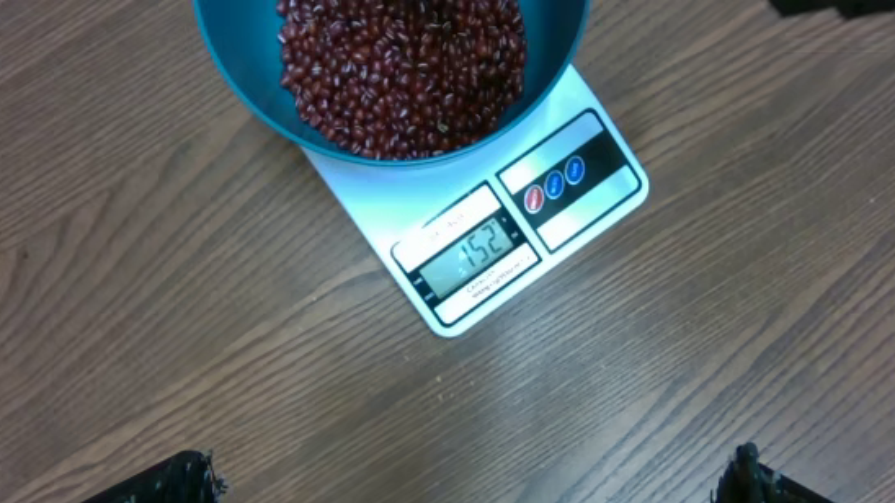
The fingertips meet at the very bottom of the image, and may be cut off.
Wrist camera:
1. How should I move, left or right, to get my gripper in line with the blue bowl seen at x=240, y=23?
left
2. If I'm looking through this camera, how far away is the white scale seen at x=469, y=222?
about 30.1 centimeters
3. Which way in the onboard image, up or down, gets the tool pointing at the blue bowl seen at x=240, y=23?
up
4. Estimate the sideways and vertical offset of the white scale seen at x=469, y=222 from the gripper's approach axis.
left: 0.3 centimeters / down: 2.3 centimeters
